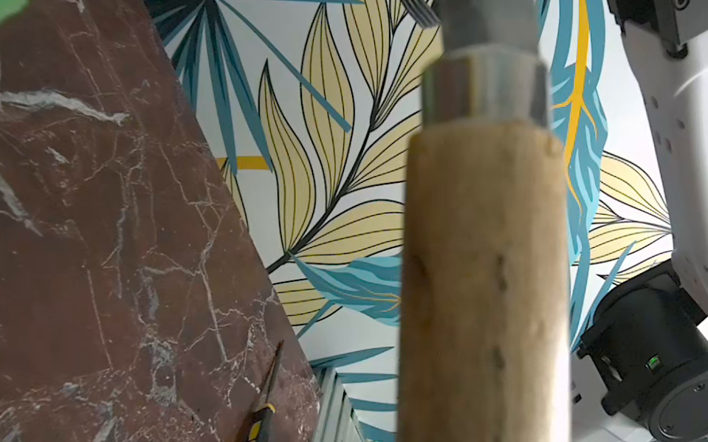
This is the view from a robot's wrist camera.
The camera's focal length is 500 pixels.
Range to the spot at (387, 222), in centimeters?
67.3 cm

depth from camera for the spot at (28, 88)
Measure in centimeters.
37.5 cm

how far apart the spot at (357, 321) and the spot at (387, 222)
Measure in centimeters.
14.4 cm

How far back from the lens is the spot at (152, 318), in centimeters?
40.6 cm

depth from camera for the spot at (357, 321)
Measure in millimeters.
718 mm

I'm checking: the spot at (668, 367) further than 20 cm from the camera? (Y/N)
Y

